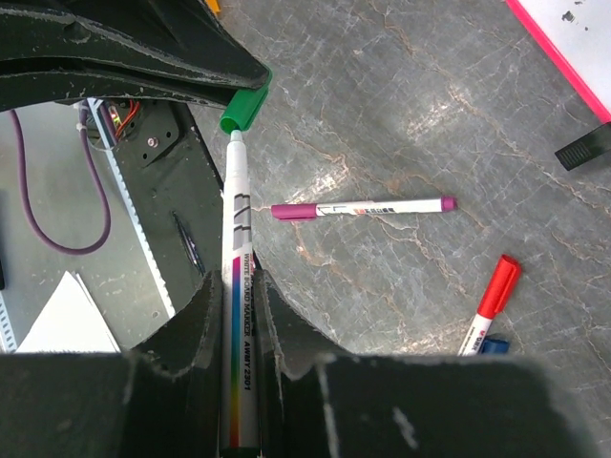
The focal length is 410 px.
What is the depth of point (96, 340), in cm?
51.7
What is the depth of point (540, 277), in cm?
25.8
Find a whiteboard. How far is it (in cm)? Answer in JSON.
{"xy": [590, 33], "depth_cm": 21.1}
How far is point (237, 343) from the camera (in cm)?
10.9
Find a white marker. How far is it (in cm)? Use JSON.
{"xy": [289, 212], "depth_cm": 34.6}
